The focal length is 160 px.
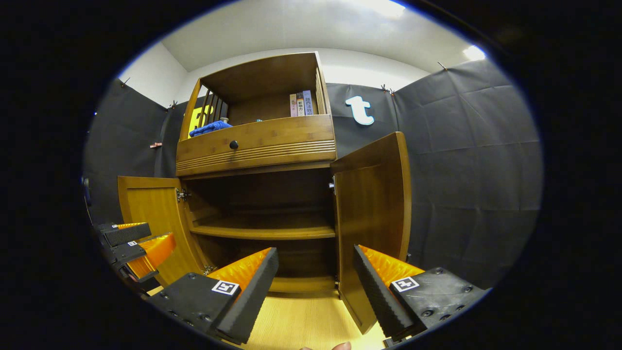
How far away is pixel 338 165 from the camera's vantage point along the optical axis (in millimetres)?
342

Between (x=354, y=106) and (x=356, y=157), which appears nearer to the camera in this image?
(x=356, y=157)

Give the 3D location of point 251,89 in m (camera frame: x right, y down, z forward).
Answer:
(-0.338, -0.564, 0.692)

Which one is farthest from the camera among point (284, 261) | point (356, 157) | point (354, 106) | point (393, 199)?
point (354, 106)

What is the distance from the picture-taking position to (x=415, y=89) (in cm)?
82.4

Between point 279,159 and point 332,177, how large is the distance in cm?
15.2

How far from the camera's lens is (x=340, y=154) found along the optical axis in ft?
3.318

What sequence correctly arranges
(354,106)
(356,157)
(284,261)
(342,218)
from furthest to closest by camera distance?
(354,106) → (284,261) → (342,218) → (356,157)

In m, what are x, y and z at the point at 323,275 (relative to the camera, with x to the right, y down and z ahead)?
(0.050, 0.467, 0.541)

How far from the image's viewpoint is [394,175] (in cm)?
14.7

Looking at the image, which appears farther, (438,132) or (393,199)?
(438,132)

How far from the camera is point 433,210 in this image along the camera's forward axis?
0.771m

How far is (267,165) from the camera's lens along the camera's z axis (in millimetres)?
412

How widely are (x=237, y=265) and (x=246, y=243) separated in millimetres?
847

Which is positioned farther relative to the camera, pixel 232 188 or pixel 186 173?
pixel 232 188

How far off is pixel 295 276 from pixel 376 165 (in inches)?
25.05

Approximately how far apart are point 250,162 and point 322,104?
0.350 m

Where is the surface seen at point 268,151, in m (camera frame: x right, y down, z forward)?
(-0.118, -0.083, 0.411)

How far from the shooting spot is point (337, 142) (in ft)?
3.309

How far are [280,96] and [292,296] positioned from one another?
1.179m

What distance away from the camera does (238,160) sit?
40.9 centimetres

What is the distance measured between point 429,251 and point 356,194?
3.406 feet

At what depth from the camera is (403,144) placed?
135mm
